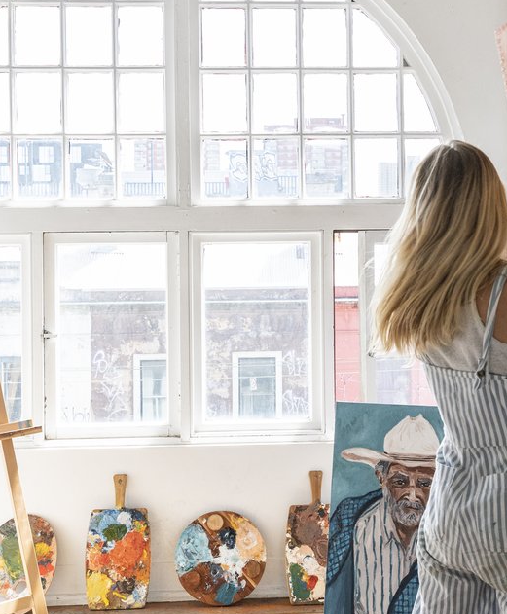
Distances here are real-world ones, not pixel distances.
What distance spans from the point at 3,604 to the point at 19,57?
7.59ft

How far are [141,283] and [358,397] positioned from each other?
3.51 feet

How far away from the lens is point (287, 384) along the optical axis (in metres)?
4.34

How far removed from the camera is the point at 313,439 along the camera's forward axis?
427 centimetres

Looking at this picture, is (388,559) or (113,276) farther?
(113,276)

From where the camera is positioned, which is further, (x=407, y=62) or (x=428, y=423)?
(x=407, y=62)

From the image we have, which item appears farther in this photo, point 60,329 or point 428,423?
point 60,329

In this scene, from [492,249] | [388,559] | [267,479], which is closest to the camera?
[492,249]

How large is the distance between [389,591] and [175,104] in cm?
235

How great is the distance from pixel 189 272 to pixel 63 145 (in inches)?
29.9

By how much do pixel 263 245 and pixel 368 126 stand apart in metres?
0.69

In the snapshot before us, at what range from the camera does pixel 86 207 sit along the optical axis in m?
4.32

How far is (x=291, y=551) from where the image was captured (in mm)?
4133

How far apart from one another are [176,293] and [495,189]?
256 cm

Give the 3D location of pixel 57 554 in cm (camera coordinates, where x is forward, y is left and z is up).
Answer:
(424, 84, -107)

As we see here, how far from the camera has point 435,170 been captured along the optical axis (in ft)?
6.26

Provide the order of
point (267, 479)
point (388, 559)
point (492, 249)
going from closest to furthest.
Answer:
1. point (492, 249)
2. point (388, 559)
3. point (267, 479)

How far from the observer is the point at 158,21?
441 cm

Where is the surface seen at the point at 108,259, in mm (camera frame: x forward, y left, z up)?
(4361, 621, 199)

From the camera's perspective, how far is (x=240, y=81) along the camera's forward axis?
4.39 m

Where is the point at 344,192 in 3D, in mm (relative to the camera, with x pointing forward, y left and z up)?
(4362, -404, 500)

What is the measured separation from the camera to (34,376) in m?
4.31

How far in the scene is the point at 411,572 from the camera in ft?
9.58
